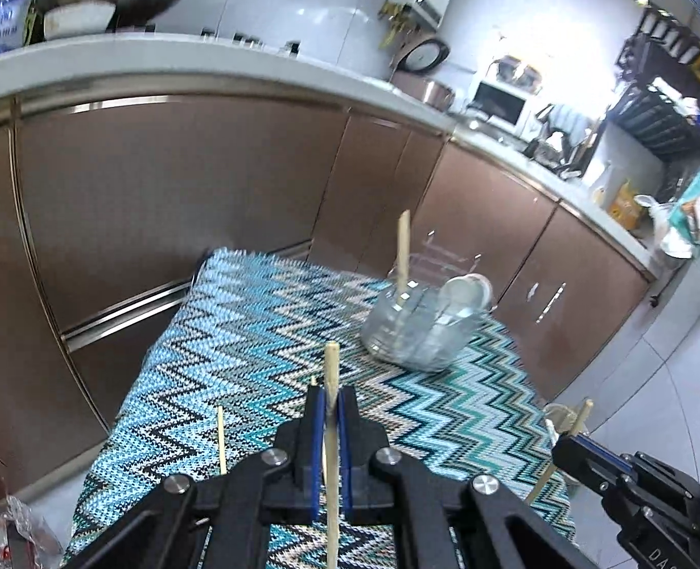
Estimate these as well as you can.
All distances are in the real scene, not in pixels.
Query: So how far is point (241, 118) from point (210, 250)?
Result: Approximately 22.7cm.
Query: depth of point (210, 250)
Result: Approximately 50.2cm.
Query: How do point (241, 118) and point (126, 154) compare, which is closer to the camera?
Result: Point (126, 154).
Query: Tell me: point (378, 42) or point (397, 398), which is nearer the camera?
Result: Point (397, 398).
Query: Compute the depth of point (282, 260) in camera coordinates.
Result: Approximately 54.5cm.
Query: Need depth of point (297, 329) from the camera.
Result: Approximately 42.9cm.
